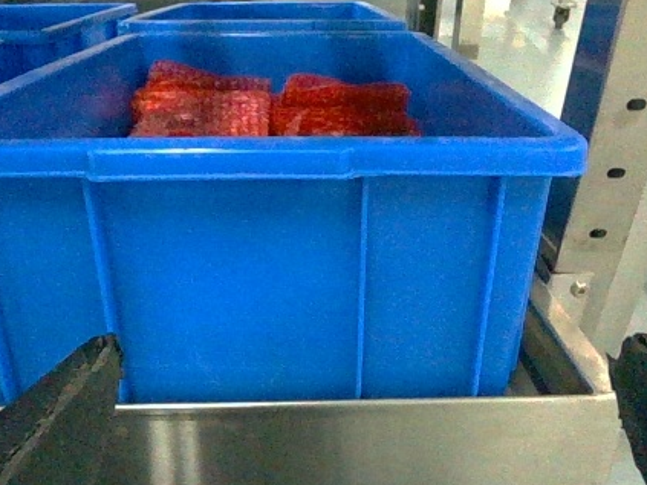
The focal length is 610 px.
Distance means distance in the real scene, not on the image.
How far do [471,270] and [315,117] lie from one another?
346 mm

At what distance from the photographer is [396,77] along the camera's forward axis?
2.427 feet

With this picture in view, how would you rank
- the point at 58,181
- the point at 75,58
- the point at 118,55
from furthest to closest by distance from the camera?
the point at 118,55, the point at 75,58, the point at 58,181

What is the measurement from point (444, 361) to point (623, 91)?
0.21m

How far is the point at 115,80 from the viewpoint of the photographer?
611 mm

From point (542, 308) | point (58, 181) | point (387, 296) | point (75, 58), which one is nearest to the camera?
point (58, 181)

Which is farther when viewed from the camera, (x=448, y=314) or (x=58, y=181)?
(x=448, y=314)

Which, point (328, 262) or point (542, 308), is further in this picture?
point (542, 308)

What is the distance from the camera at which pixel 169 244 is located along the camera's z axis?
305 millimetres

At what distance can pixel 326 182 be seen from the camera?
0.949ft

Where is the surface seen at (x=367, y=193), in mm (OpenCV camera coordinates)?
(21, -23, 291)

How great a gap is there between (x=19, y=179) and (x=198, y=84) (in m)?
0.42

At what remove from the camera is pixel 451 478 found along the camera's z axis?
0.36 metres

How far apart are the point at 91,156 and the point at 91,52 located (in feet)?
1.12

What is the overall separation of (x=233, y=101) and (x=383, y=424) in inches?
16.11

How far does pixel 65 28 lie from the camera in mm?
775

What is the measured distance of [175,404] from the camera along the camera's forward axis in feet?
1.12

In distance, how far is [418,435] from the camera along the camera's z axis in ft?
1.16

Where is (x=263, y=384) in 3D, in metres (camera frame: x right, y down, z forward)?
(-0.034, 0.081, 0.352)

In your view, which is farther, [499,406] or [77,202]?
[499,406]

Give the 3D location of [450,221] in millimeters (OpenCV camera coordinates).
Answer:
(63, -11, 307)

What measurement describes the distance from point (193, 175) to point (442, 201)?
120mm

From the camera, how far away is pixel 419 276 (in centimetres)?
32.2
